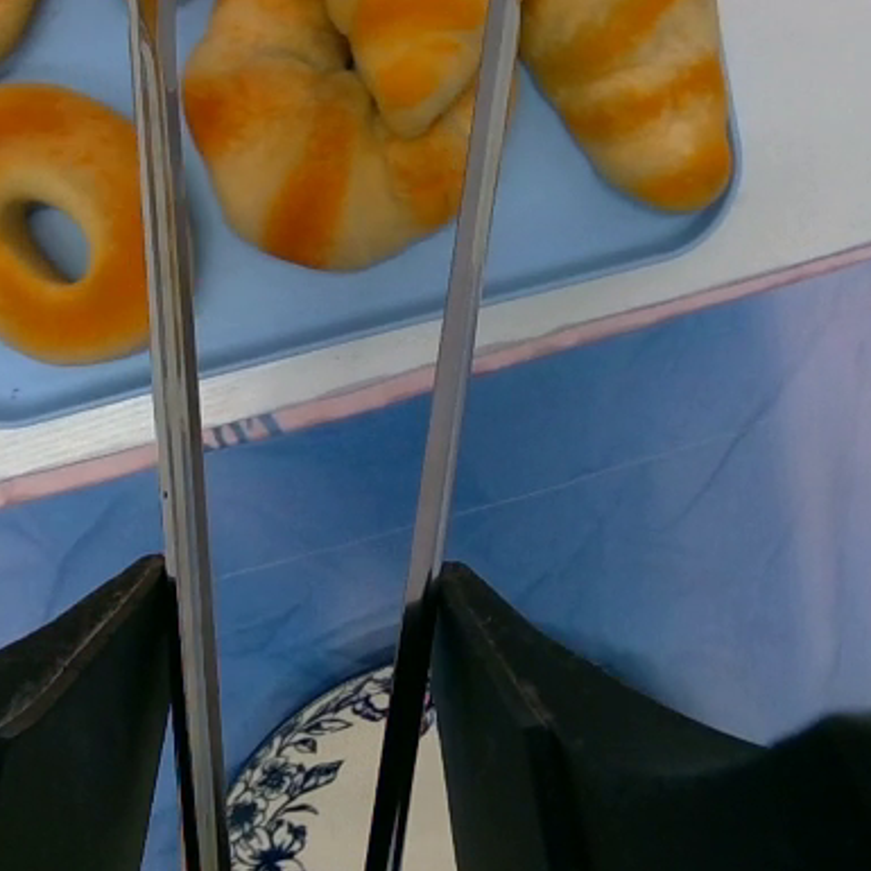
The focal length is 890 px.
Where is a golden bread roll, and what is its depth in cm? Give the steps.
Position in the image: (623, 28)
Edges: (531, 70), (721, 57)
Span in the image = √((721 − 531)² + (70 − 57)²) = 190 px
True span ≈ 6.1 cm
Distance from the camera = focal length × true span ÷ span in the image = 890 × 6.1 ÷ 190 = 28.6 cm
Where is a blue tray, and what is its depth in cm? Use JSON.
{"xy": [562, 227], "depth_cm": 32.3}
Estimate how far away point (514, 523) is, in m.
0.340
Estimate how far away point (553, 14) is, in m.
0.286
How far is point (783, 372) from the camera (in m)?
0.333
